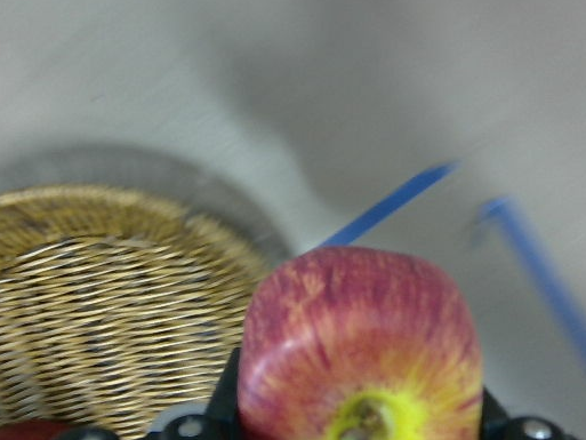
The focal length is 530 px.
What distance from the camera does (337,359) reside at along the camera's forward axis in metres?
0.112

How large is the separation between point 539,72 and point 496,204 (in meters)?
0.065

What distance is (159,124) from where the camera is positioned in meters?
0.244

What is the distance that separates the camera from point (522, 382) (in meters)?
0.304

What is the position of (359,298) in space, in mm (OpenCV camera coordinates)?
(14, 17, 115)

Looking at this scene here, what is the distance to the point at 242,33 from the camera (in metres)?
0.232

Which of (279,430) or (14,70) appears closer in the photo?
(279,430)

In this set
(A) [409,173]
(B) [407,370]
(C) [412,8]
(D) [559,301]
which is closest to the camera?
(B) [407,370]

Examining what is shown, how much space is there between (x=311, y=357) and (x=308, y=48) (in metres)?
0.162

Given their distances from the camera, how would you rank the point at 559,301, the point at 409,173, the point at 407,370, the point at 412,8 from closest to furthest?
1. the point at 407,370
2. the point at 412,8
3. the point at 409,173
4. the point at 559,301

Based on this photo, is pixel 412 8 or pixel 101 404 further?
pixel 101 404

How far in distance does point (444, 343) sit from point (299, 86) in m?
0.157

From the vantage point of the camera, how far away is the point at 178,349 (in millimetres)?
280

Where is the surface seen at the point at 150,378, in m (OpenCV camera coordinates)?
(-0.075, 0.084, 0.285)

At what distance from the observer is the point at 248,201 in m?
0.257

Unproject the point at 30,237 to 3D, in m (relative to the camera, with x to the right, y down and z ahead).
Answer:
(-0.125, 0.008, 0.256)

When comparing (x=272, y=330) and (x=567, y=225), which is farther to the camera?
(x=567, y=225)

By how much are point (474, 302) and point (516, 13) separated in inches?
5.70

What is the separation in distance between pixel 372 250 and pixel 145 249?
157mm

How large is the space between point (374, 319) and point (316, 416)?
24 mm

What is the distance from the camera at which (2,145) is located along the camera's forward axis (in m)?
0.247

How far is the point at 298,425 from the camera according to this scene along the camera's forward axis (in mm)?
114

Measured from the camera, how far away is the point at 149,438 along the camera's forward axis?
11.4 centimetres
